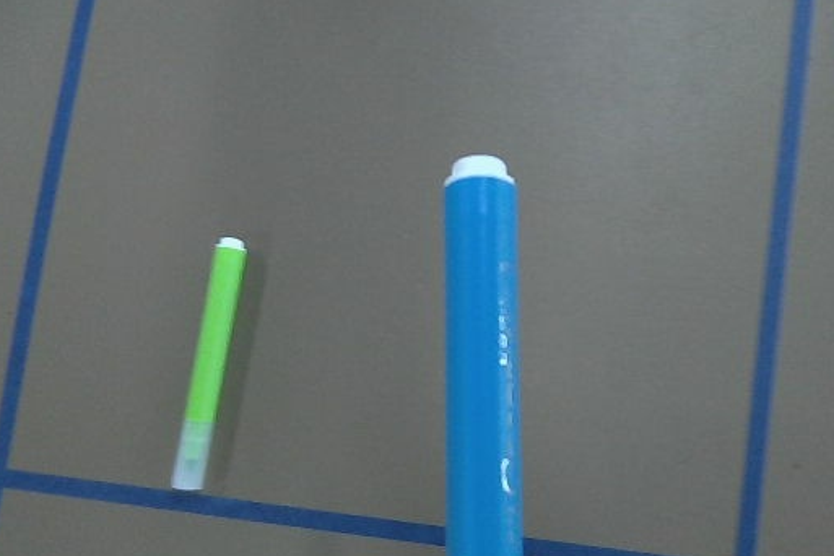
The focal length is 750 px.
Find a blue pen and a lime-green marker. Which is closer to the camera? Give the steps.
Blue pen: at (486, 535), depth ~ 14.5 cm
Lime-green marker: at (230, 252), depth ~ 39.8 cm
Depths: 14.5 < 39.8
Answer: blue pen
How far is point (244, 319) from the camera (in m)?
0.41
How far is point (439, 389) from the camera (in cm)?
39.3
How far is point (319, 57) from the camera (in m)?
0.42
